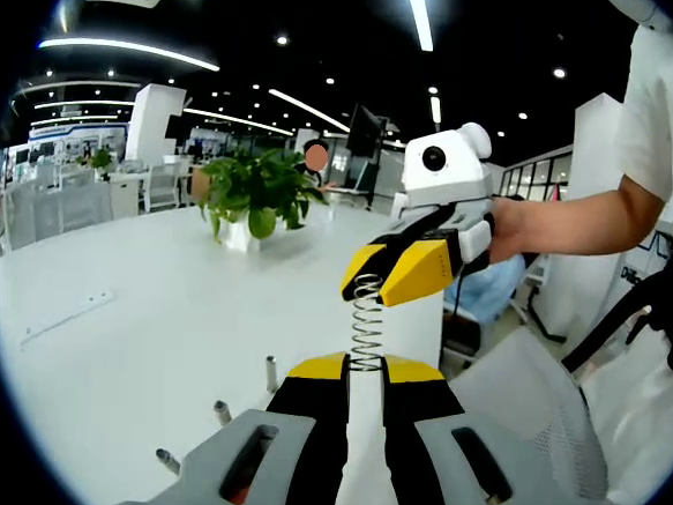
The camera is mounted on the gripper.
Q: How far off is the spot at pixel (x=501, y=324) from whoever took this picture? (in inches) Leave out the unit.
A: 78.3
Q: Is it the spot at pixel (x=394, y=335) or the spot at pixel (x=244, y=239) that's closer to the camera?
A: spot at pixel (x=394, y=335)
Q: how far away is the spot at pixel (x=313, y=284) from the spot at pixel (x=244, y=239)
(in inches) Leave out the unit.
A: 9.9
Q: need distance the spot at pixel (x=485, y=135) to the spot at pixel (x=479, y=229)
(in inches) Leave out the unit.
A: 4.0
